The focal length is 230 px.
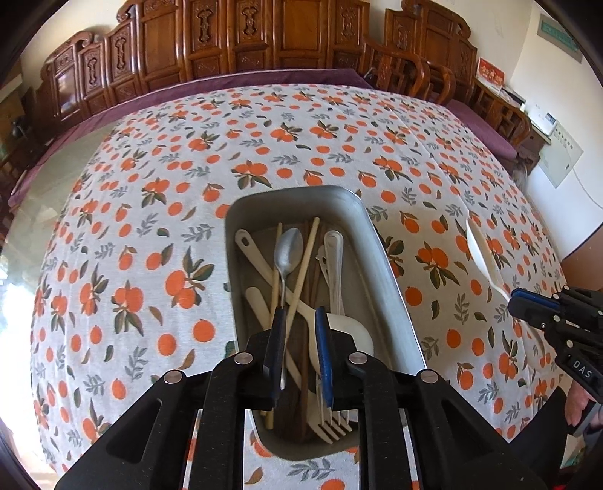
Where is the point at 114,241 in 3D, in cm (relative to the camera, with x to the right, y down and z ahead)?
(-23.9, -2.0, 22.6)

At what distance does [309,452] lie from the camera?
11.6 cm

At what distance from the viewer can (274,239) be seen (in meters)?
0.238

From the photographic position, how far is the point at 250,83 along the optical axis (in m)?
0.736

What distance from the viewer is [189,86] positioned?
29.60 inches

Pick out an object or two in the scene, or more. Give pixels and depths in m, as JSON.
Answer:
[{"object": "fork", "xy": [327, 427], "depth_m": 0.139}, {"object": "grey metal tray", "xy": [371, 241], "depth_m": 0.195}, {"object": "wooden chopstick", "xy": [305, 260], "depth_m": 0.215}, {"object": "metal spoon", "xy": [288, 251], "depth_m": 0.208}]

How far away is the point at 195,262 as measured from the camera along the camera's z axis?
221 millimetres

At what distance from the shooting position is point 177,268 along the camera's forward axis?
0.710 ft

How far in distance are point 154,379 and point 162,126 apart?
17.99 inches

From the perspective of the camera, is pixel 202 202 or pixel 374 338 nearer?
pixel 374 338

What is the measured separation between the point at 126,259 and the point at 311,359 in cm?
23.2

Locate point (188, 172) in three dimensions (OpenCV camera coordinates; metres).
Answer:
(-0.160, -0.120, 0.287)

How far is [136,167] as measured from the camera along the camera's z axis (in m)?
0.296

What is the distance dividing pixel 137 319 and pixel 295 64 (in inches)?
48.50

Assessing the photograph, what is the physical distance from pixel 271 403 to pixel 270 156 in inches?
12.37

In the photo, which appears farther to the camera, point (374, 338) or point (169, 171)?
point (169, 171)

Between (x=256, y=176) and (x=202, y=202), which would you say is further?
(x=256, y=176)

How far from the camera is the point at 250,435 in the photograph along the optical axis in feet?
0.481
